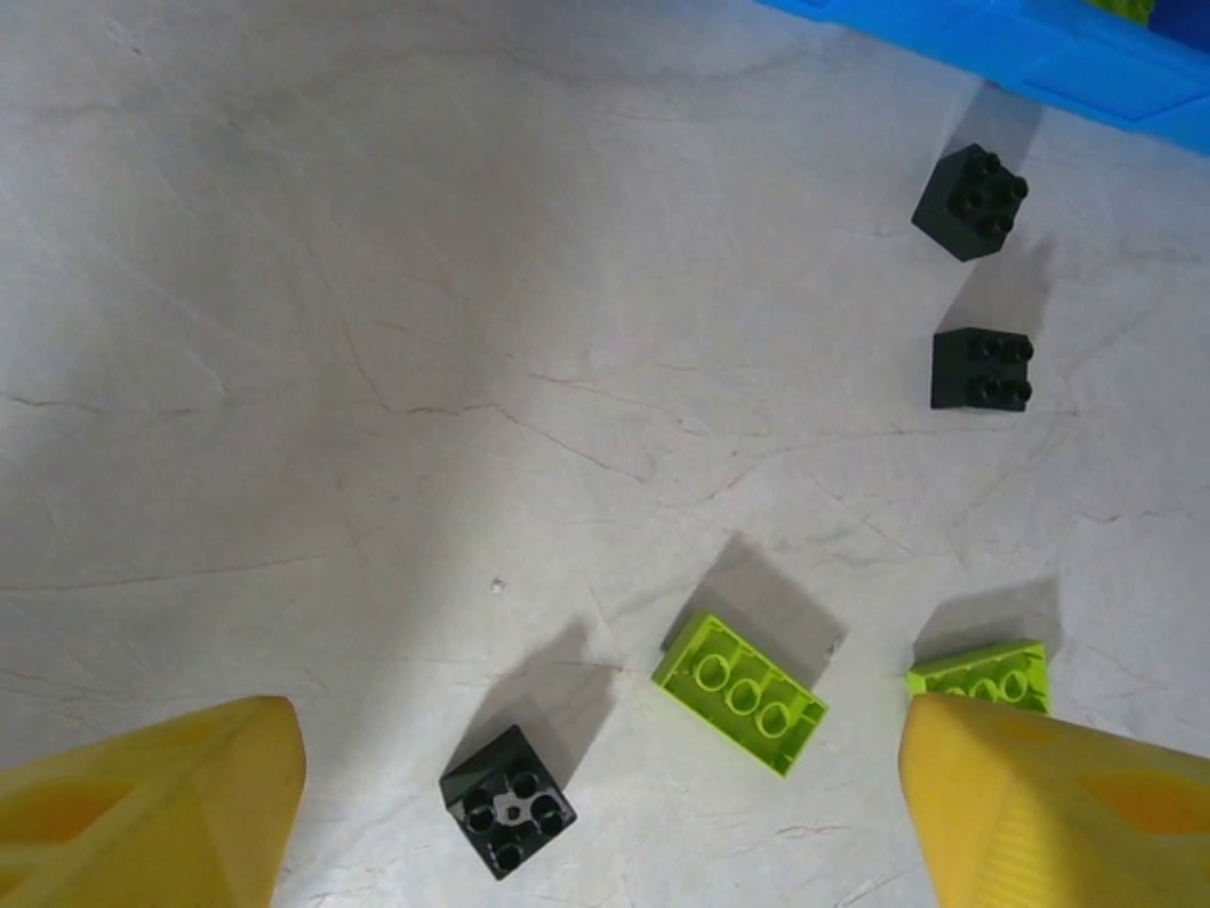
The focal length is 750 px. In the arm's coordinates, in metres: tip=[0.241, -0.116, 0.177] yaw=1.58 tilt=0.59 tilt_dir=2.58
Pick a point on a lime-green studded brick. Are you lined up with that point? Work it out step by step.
Lime-green studded brick: at (711, 670)
Spot straight below the gripper: (429, 581)
Offset right in the image: about 0.100 m
Offset up in the image: about -0.036 m
Image right, in the arm's axes = (cos(yaw), sin(yaw)) = (cos(1.58), sin(1.58)) = (-0.009, 1.000)
Image up, in the arm's axes = (-sin(yaw), cos(yaw)) = (-1.000, -0.009)
Move = offset right * image right + offset up * image up = 0.100 * (-0.009, 1.000) + (-0.036) * (-1.000, -0.009) = (0.035, 0.100) m
New position = tip + move = (0.241, -0.116) + (0.035, 0.100) = (0.276, -0.016) m
Length of the move = sqrt(0.035^2 + 0.100^2) = 0.106 m
Lined up (within 0.02 m)? 0.106 >= 0.02, so no
